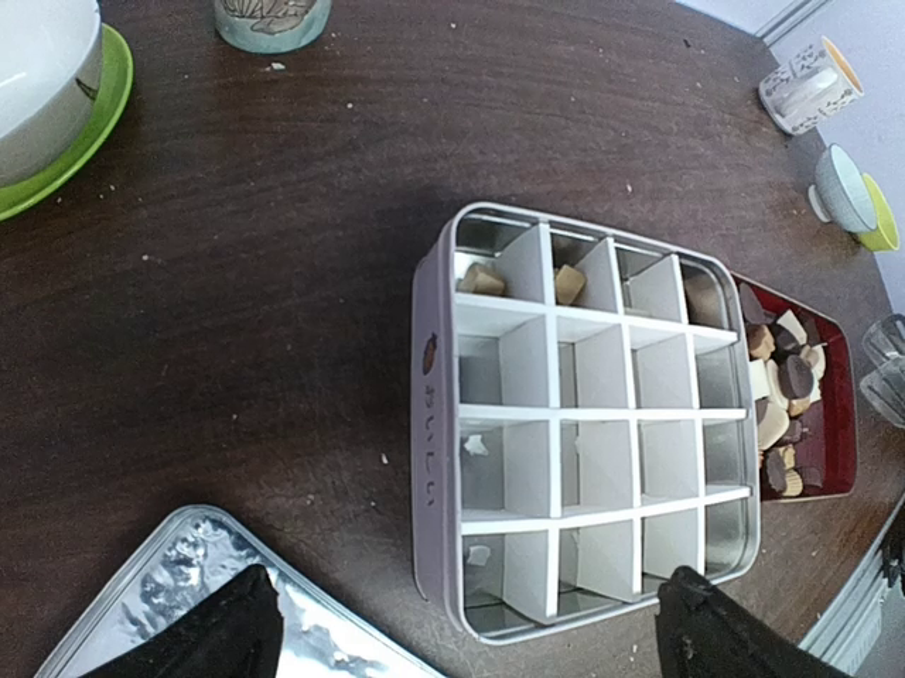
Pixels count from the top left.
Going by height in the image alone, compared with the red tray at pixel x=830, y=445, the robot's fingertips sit lower.
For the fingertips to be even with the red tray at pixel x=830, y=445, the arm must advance 0.23m.
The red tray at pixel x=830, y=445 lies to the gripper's right.
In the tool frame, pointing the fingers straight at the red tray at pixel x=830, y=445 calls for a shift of 0.34m right and 0.14m down.
